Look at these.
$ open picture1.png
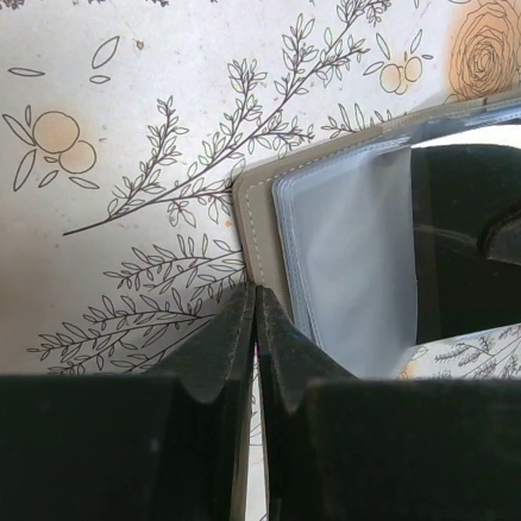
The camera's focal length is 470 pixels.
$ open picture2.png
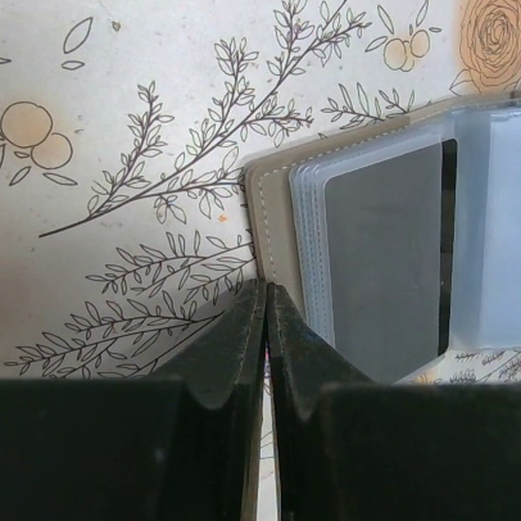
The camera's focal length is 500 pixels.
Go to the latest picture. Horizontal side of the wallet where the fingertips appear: left
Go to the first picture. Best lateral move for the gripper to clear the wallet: left.
